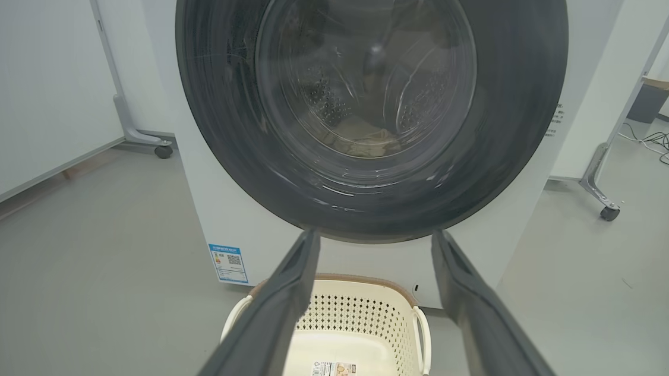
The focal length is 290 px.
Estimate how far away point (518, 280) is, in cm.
75.0
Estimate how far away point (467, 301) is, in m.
0.07
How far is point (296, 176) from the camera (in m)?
0.45
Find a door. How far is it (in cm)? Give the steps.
Location: (511, 106)
Endpoints: (192, 115), (552, 115)
Size in pixels = 552 - 192 = 360 px
Real size: about 46.2 cm
Distance from the camera = focal length * real size / size in pixels = 290 * 46.2 / 360 = 37.2 cm
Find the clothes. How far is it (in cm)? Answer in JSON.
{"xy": [363, 144], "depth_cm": 47.0}
